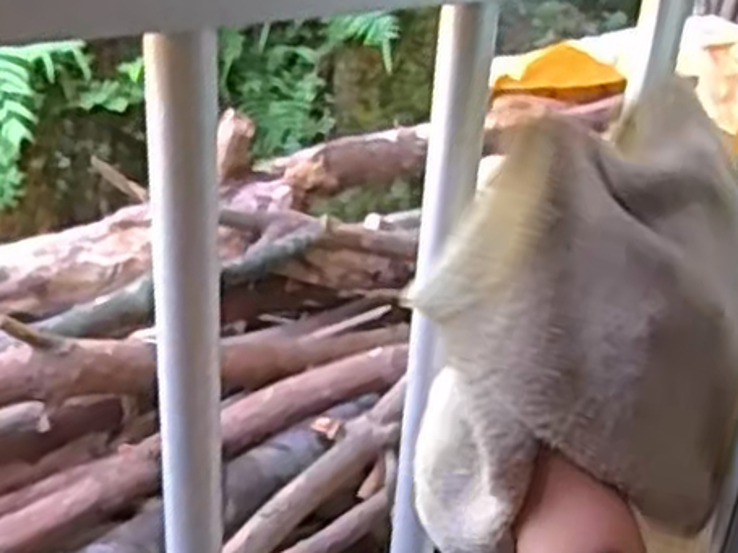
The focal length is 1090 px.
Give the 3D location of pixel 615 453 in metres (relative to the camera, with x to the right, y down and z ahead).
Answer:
(0.081, 0.058, 0.350)

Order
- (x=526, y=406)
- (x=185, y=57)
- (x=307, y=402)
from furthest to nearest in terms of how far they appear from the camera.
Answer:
(x=307, y=402)
(x=526, y=406)
(x=185, y=57)

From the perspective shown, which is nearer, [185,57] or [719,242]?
[185,57]

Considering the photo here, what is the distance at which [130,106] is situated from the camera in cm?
290.4

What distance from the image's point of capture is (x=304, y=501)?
33.52 inches

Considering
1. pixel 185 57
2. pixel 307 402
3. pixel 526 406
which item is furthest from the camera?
pixel 307 402

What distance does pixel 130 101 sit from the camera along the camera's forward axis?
9.541 ft

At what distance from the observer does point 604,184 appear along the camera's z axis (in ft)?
1.143

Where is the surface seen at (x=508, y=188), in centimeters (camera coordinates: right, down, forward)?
(4.6, -2.8, 35.7)

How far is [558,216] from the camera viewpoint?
34.9cm

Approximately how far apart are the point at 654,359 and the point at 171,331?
153mm

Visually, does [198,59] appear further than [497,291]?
No

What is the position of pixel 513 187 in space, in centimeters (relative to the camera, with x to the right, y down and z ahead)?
(4.7, -2.9, 35.7)

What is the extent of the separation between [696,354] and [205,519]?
0.178 meters

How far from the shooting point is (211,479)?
372 mm

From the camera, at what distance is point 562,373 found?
345 mm

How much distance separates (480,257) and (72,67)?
2594mm

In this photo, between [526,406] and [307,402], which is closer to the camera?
[526,406]

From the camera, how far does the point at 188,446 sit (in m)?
0.365

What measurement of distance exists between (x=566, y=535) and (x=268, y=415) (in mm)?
647

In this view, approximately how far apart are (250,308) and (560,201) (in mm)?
940

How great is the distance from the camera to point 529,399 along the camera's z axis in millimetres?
343

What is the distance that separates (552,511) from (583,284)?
7.6 centimetres
